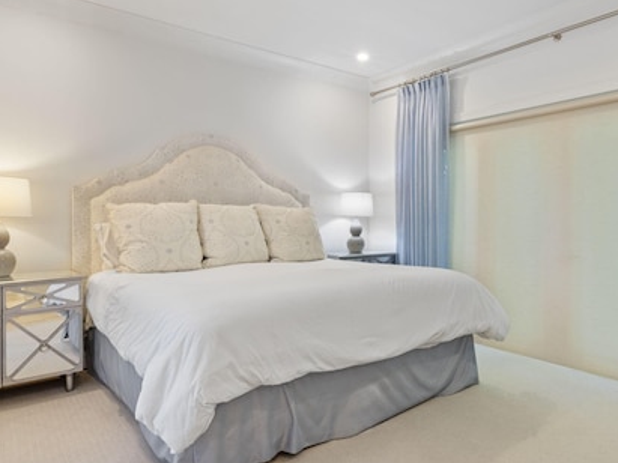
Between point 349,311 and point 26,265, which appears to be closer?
point 349,311

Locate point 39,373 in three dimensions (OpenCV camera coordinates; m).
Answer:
(-1.52, 0.81, 2.88)

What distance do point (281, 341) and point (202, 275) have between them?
99 cm

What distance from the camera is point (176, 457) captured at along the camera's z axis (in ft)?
5.91

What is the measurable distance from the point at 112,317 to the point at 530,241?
9.47 feet

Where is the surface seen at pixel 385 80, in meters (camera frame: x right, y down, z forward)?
(0.80, -1.56, 4.73)

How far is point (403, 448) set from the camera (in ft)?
6.93

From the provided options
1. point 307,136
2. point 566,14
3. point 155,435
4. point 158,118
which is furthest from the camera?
point 307,136

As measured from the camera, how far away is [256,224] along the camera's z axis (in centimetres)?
365

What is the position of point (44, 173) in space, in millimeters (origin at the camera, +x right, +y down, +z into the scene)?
(-1778, -398, 3375)

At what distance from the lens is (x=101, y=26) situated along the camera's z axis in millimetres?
3548

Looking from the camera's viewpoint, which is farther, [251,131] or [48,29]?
[251,131]

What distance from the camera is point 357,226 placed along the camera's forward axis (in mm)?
4579

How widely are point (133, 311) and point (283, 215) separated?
166 centimetres

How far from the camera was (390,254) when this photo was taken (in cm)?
443

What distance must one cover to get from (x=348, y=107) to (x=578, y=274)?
9.22ft

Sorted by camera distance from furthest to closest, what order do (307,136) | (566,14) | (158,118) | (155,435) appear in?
(307,136) > (158,118) > (566,14) > (155,435)

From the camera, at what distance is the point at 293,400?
210 centimetres

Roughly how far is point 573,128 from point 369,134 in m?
2.27

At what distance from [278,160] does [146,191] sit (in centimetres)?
128

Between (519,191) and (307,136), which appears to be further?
(307,136)

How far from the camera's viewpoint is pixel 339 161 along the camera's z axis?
4812 mm

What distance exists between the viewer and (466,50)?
3.78 meters
